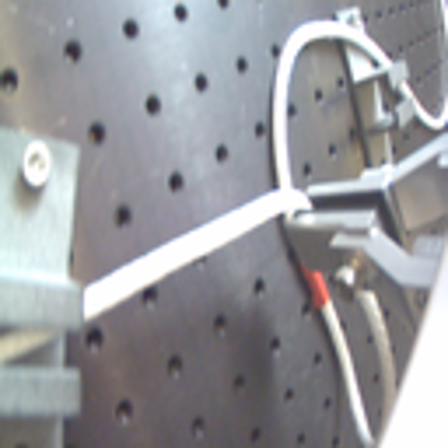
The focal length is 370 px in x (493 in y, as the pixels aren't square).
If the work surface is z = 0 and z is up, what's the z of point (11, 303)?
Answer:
Its height is 1.1 inches.
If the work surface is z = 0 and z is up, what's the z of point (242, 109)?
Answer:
Its height is 0.0 inches.
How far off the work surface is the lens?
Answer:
The camera is at 5.1 inches.
